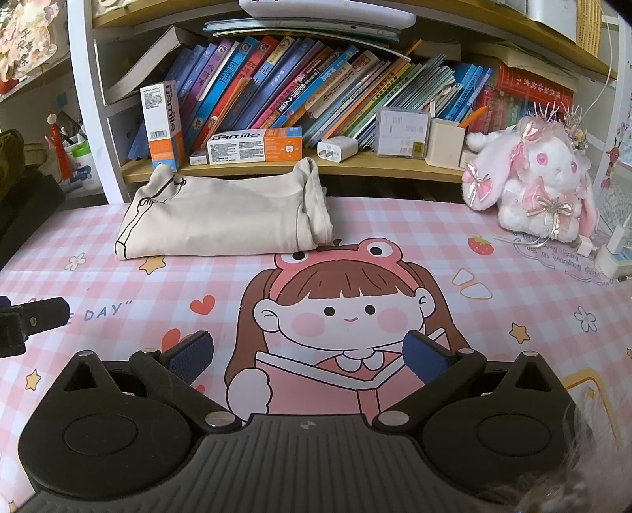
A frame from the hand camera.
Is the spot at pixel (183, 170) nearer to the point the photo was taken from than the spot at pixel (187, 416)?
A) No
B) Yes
A) No
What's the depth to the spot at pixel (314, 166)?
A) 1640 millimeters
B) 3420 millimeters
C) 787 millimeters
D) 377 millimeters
D) 377 millimeters
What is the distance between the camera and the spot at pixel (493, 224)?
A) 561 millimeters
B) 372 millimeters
B) 372 millimeters
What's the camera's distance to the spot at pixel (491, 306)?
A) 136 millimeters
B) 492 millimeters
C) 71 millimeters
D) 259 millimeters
D) 259 millimeters
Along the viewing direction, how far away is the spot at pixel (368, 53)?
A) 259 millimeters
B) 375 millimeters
B) 375 millimeters
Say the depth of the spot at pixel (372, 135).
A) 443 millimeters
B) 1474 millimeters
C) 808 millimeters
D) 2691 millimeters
A) 443 millimeters
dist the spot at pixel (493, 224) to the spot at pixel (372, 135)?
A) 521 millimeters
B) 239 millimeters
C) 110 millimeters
B) 239 millimeters
